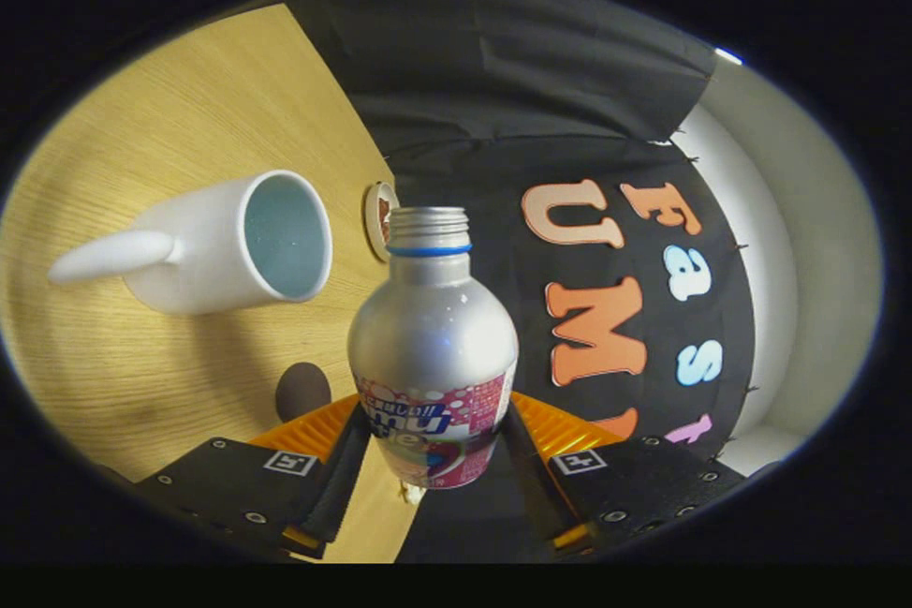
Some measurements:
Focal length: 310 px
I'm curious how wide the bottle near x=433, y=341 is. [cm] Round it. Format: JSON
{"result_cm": 6}
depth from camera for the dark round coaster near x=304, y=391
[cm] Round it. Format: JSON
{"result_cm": 27}
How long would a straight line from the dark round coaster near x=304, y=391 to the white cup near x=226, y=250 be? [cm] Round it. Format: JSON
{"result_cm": 22}
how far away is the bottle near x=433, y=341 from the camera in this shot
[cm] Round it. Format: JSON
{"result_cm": 9}
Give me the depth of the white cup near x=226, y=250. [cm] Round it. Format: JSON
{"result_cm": 10}
